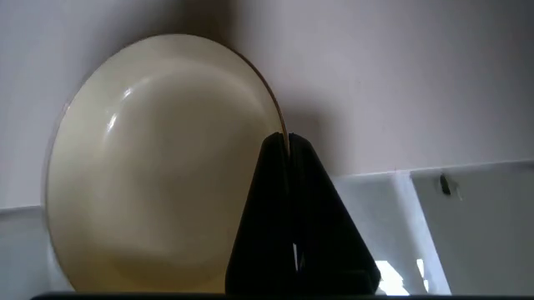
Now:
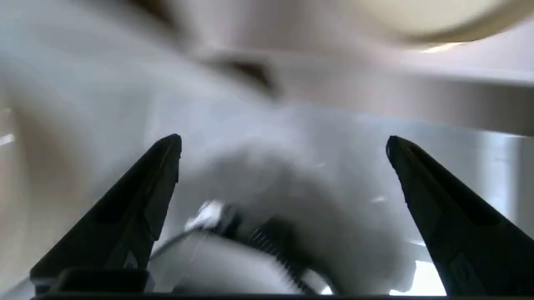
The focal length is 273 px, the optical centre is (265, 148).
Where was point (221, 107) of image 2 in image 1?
hidden
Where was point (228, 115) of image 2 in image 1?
hidden
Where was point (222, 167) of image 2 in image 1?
hidden
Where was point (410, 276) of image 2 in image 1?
out of view
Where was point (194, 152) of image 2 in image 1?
hidden
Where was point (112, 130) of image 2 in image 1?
out of view
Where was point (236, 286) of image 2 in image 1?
out of view
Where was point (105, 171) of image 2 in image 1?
out of view
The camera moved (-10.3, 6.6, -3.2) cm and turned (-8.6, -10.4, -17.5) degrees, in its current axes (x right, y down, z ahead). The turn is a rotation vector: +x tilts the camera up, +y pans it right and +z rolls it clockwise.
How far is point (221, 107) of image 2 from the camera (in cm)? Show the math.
Match in image 1: hidden, so can't triangulate
Depth by eye: about 73.2 cm
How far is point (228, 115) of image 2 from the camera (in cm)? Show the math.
Match in image 1: hidden, so can't triangulate
Depth by eye: about 72.6 cm
